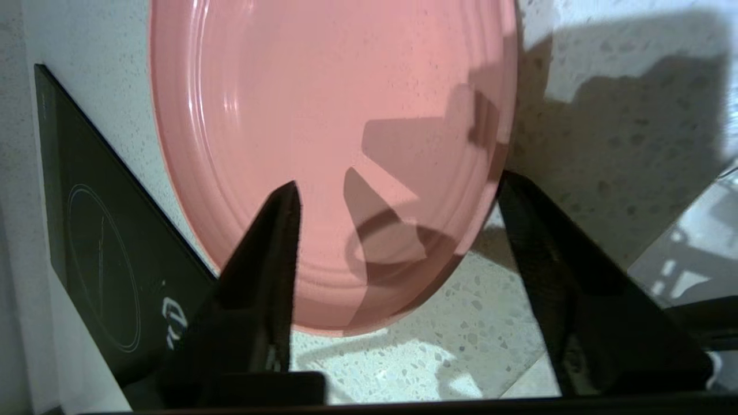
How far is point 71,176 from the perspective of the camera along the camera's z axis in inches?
17.05

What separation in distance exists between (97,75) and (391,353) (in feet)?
1.207

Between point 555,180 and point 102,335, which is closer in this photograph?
point 555,180

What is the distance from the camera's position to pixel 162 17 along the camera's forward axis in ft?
0.641

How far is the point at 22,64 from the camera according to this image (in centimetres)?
48.1

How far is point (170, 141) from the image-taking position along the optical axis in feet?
0.700

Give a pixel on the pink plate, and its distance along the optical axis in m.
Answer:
(323, 116), 0.165 m

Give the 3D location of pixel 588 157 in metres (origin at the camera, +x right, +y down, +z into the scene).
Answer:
(0.067, -0.015, 0.110)

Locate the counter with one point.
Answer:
[605,144]

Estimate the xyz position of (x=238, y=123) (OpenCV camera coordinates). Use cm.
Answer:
(-6.8, -4.5, 20.2)

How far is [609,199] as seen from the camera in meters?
0.108

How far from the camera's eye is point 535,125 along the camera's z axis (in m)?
0.118

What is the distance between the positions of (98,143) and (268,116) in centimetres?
27.8

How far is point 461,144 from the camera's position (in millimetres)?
128

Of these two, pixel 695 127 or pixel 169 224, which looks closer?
pixel 695 127

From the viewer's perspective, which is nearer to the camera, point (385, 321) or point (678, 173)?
point (678, 173)

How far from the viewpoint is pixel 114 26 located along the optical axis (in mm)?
303

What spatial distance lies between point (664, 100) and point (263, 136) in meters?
0.163
